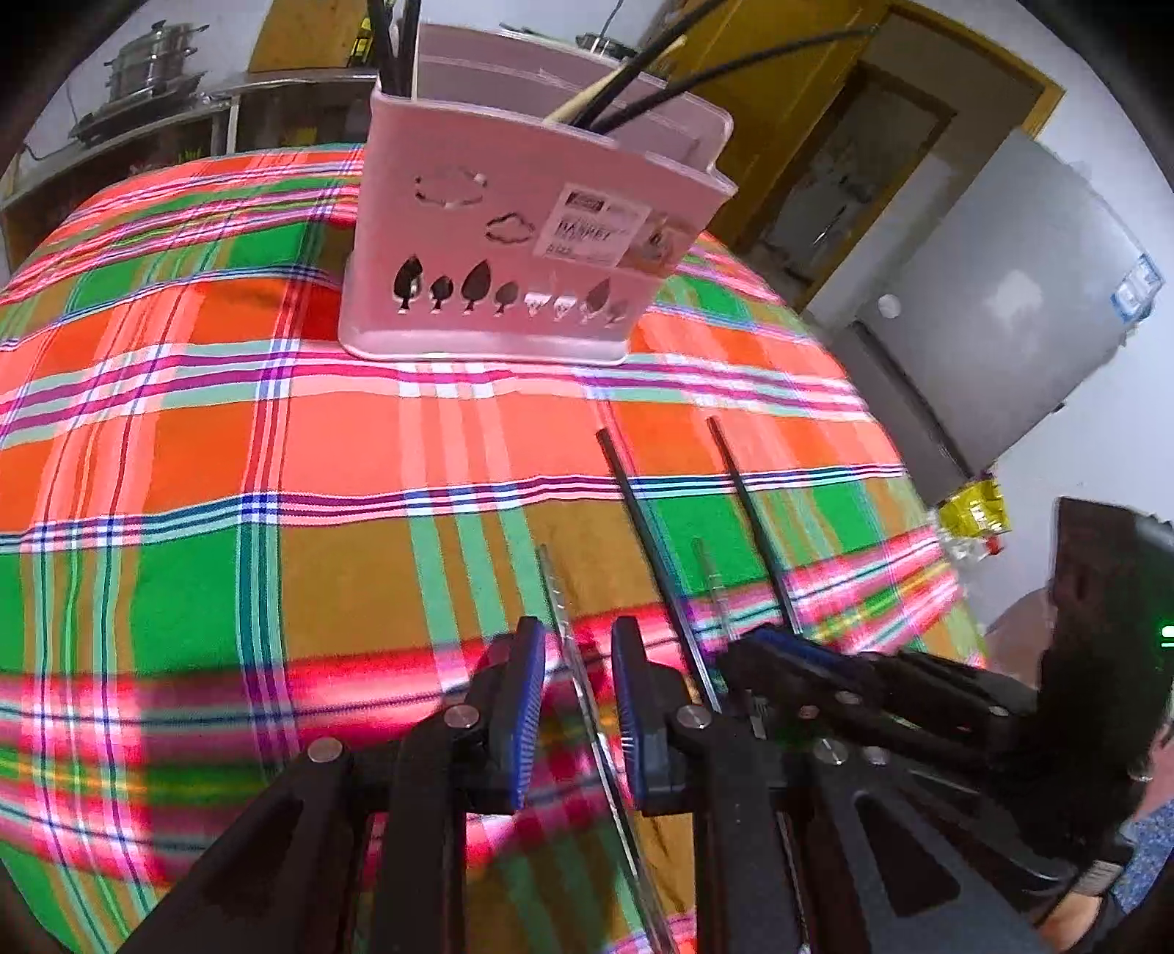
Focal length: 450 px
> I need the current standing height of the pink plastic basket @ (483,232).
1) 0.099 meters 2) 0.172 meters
1
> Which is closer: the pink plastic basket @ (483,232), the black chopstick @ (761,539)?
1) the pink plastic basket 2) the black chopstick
1
